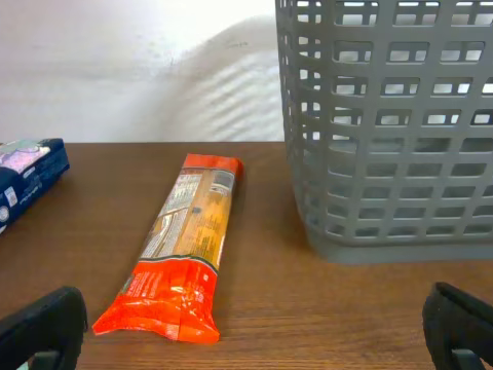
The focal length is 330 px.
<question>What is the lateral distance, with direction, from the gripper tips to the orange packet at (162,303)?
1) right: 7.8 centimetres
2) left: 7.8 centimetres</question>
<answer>2</answer>
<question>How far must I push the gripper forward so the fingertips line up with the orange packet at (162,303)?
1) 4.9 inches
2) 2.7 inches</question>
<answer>1</answer>
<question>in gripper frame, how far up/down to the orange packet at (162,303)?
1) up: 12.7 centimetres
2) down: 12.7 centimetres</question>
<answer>2</answer>
